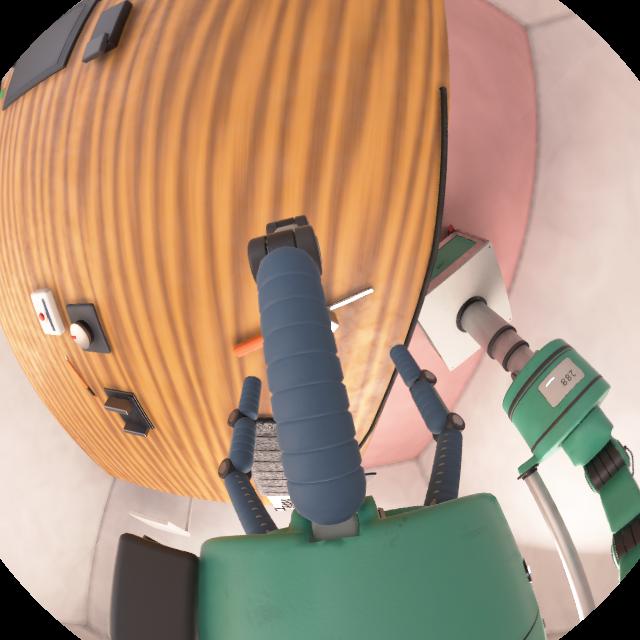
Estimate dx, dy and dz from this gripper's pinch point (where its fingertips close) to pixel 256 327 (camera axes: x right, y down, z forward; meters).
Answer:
(-0.112, 0.005, 0.248)

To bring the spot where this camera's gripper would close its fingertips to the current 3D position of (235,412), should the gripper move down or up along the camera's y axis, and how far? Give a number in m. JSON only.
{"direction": "down", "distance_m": 0.059}

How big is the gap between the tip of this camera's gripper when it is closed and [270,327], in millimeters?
128

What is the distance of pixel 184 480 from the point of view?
2.532 ft

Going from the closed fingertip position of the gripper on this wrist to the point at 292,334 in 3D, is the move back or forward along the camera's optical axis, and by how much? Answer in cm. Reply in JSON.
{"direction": "back", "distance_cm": 13.0}

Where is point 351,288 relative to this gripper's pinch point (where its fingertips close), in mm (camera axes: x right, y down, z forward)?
(56, -62, 229)

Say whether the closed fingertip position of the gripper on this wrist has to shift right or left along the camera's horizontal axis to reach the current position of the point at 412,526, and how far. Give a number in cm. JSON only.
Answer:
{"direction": "right", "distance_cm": 1.9}

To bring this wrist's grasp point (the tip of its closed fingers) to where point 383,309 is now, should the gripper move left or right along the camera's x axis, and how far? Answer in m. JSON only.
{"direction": "right", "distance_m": 0.120}

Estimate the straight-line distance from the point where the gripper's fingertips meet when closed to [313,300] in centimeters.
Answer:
12.7

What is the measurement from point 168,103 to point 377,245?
0.420 m

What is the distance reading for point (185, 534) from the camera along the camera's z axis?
48.51 inches

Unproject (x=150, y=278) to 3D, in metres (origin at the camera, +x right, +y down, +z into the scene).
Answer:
(-0.301, -0.074, 0.350)

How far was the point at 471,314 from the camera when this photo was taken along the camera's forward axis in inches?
35.88

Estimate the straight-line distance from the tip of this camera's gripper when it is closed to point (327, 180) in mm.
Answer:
252

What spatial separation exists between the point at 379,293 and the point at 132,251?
0.449 meters

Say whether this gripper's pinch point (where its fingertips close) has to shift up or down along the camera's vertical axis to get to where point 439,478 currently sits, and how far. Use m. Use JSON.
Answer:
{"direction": "down", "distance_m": 0.066}

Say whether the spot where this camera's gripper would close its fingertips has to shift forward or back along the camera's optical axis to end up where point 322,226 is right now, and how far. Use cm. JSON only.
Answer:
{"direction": "forward", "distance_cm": 17.1}

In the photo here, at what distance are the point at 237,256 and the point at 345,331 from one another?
23.4 centimetres

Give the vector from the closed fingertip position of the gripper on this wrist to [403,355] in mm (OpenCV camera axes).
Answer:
(67, 19, 0)

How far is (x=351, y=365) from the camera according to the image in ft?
1.619
